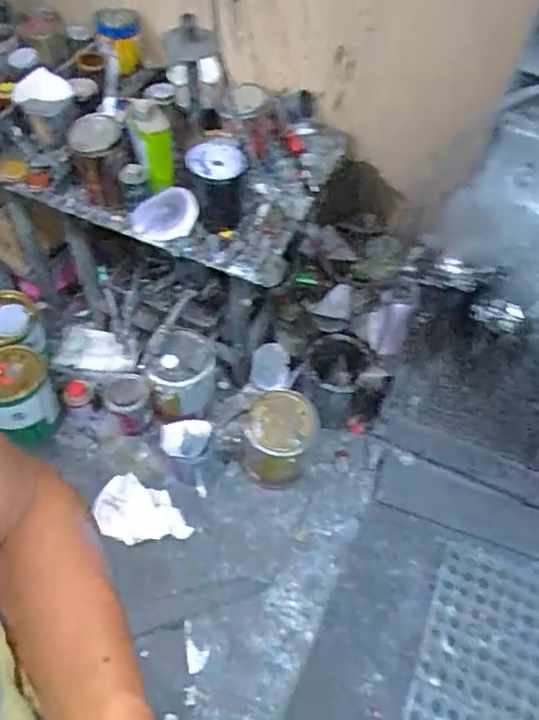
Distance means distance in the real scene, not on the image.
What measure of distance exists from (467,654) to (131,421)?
900mm

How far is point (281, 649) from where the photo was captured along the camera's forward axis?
4.302ft

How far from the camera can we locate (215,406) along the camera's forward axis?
161.0 cm

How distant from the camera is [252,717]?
4.134ft

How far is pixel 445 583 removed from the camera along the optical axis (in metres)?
1.36

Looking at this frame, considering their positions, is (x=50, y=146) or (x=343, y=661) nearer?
(x=50, y=146)

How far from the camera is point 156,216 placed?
46.99 inches

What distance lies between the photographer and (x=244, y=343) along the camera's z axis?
1.50 metres

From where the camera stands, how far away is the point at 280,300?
1.50 m

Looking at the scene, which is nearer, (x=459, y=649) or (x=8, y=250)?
(x=459, y=649)

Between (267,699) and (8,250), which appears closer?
(267,699)

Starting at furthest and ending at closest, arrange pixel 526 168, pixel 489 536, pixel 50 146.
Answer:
pixel 489 536 > pixel 50 146 > pixel 526 168

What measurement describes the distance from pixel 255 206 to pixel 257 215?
1.9 centimetres

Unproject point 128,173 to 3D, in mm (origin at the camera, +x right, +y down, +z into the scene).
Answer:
(-255, -336, 1079)

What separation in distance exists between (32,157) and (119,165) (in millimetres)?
247

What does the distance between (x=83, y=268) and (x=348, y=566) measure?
95.2 centimetres

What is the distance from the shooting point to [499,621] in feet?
4.42

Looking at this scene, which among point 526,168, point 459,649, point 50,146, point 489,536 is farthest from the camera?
point 489,536

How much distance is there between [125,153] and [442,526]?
42.05 inches

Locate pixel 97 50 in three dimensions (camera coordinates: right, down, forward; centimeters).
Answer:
(-37.0, -66.7, 126.4)

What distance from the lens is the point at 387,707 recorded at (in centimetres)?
126.0

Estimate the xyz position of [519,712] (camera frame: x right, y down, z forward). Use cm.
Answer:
(49.0, 68.6, 126.2)

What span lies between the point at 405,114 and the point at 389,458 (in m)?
0.81
